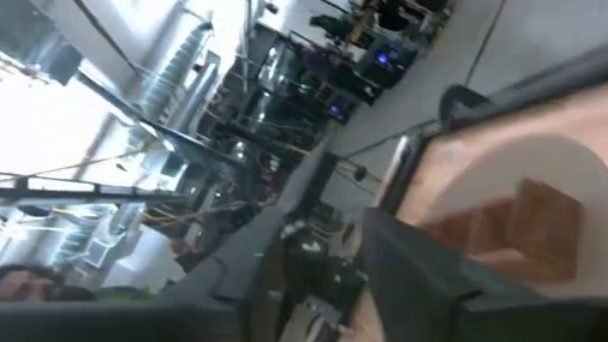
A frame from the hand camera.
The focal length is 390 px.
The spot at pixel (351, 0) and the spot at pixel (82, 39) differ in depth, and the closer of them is the spot at pixel (82, 39).
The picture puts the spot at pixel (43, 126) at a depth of three hundred twenty centimetres.
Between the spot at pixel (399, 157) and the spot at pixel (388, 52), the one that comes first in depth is the spot at pixel (399, 157).
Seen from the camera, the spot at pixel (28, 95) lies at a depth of two hundred eighty-eight centimetres.
